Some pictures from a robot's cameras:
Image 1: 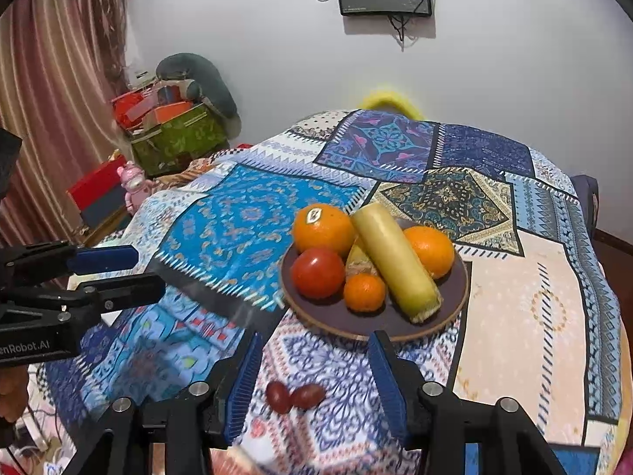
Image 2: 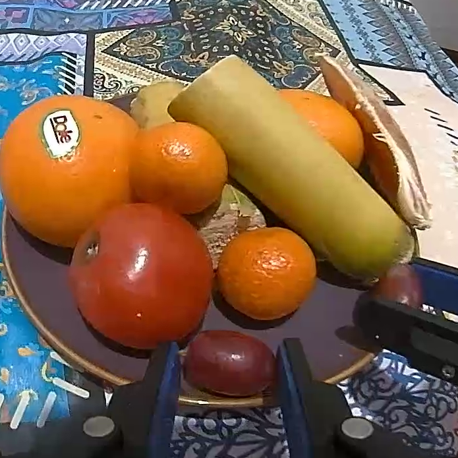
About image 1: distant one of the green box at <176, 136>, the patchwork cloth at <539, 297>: The green box.
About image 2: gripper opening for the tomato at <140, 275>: 5 cm.
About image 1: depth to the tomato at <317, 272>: 23 cm.
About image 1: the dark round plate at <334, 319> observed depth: 23 cm.
